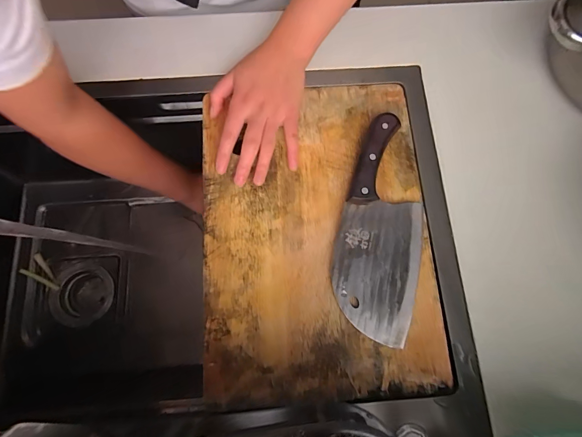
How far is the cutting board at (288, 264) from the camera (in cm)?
36.2
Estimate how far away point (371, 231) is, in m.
0.34
